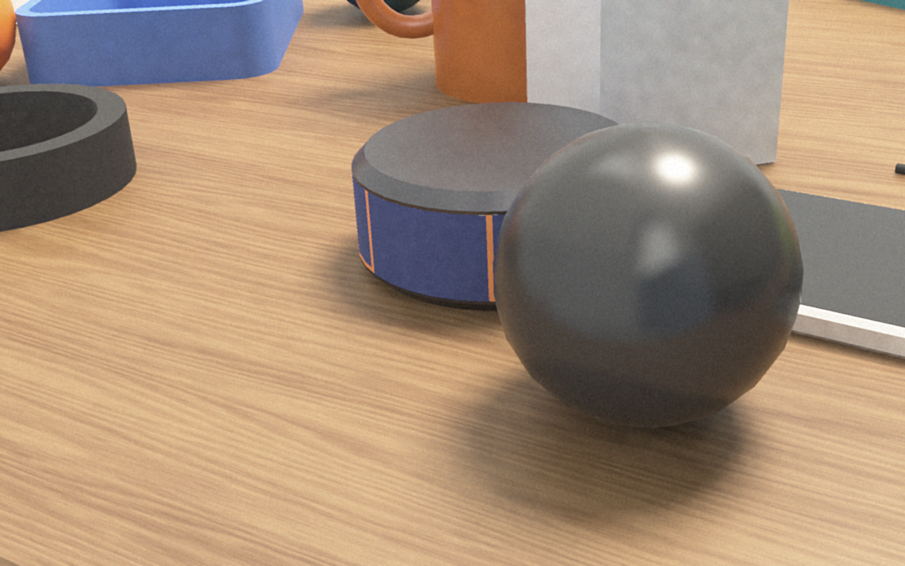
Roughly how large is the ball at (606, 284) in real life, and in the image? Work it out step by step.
Actual span ≈ 6.4 cm
Endpoints: (497, 312), (797, 237)
Span in the image = √((797 - 497)² + (312 - 237)²) = 309 px
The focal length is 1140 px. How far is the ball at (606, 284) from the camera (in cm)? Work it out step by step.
Distance from the camera = focal length · actual span / span in the image = 1140 · 6.4 / 309 = 23.6 cm
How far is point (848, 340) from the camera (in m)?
0.28
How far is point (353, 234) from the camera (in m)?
0.36
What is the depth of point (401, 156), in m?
0.32
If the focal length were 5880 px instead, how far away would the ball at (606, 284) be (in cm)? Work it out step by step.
Distance from the camera = focal length · actual span / span in the image = 5880 · 6.4 / 309 = 121.8 cm
